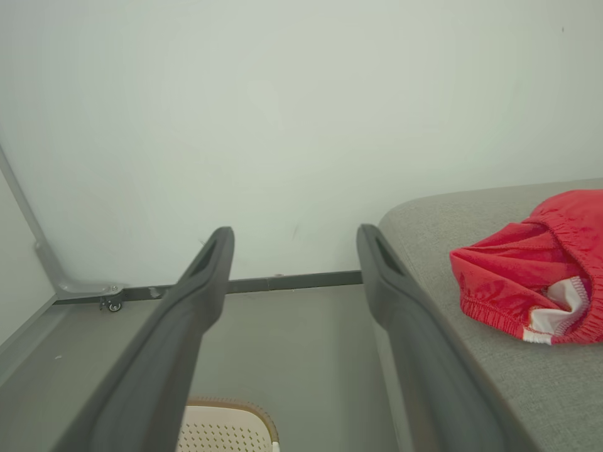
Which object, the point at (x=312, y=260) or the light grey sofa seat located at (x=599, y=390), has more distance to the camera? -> The point at (x=312, y=260)
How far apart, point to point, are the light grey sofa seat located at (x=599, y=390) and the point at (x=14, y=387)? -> 1.081 m
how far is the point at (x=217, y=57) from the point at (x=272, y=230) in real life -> 0.441 m
